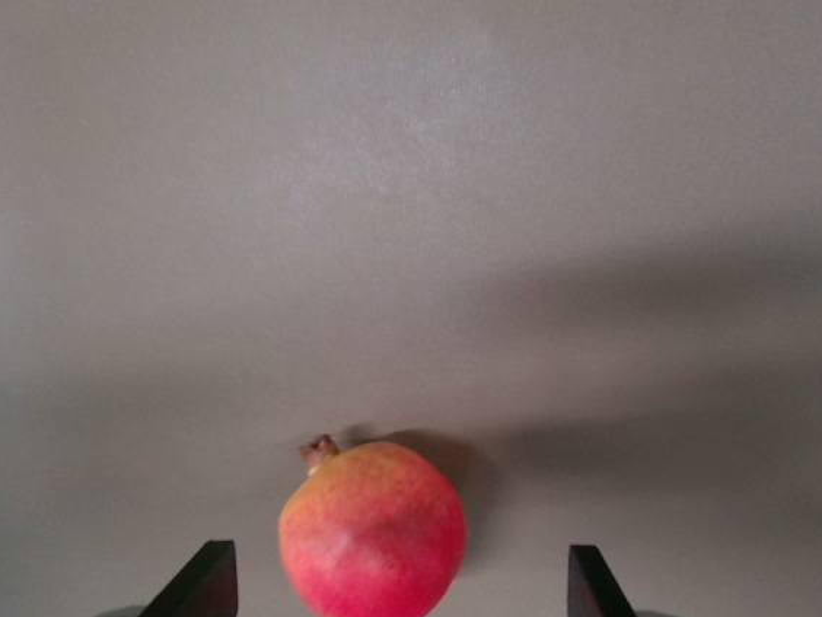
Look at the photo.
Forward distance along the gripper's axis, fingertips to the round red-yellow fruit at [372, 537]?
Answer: It's 0.047 m.
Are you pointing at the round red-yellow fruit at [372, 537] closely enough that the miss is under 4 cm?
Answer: Yes.
